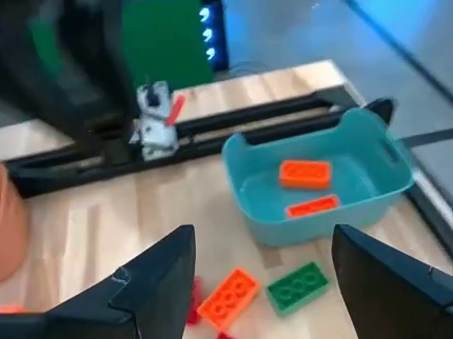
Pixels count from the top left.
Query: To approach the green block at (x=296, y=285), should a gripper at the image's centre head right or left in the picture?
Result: right
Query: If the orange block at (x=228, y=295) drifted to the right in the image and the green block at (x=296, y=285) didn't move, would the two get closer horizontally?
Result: yes
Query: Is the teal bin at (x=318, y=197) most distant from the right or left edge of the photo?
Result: left
